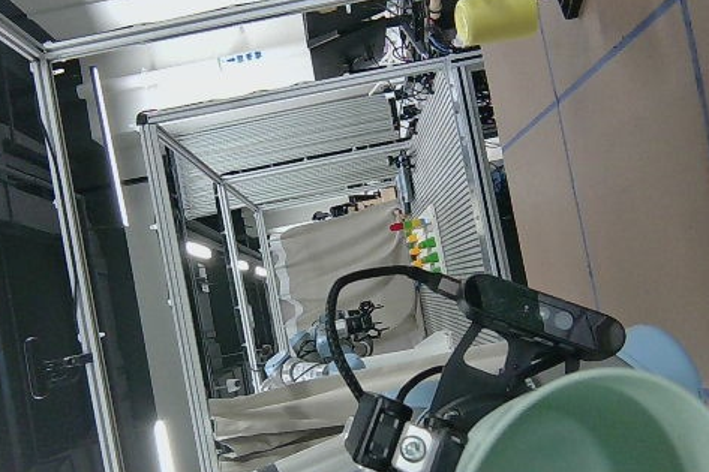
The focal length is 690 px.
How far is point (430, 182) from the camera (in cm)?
281.7
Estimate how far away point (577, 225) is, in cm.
106.6
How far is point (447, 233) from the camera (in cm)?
267.7
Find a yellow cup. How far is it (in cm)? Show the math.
Position in the image: (498, 12)
Edge pixels: (454, 19), (535, 3)
Size in the image = √((535 - 454)² + (19 - 3)²) = 83 px
Real size ≈ 9.7 cm
Depth = focal length × real size / size in the image = 690 × 9.7 / 83 = 80.6 cm
